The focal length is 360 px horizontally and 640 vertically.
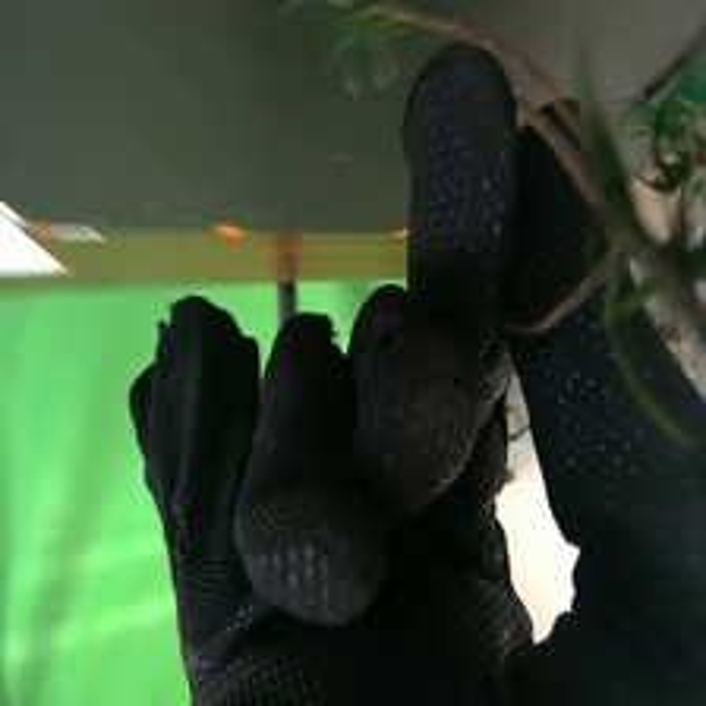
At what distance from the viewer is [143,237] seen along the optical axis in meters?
0.247

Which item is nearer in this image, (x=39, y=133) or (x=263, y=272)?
(x=39, y=133)

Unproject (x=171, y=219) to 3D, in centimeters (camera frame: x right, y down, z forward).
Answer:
(-12.0, -4.8, 23.0)

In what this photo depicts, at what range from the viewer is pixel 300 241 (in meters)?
0.289

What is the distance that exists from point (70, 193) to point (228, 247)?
0.107 metres

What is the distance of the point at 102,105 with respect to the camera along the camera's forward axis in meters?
0.141

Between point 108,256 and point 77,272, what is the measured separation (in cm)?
3.9

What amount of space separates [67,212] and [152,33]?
0.441 feet

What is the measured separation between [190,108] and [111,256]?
167mm

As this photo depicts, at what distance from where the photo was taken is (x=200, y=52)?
12.6 centimetres

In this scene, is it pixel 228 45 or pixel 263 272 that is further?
pixel 263 272

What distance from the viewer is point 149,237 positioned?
0.251 meters

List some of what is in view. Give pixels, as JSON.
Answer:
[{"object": "held sprig", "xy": [635, 241]}]

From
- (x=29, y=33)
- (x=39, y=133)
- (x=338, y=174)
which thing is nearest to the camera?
(x=29, y=33)

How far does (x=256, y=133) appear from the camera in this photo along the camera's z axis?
6.67 inches

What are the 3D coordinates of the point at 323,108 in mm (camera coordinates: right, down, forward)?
(-15, -62, 161)

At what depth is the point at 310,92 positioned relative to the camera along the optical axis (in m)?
0.152

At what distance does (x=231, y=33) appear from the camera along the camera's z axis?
0.400 ft
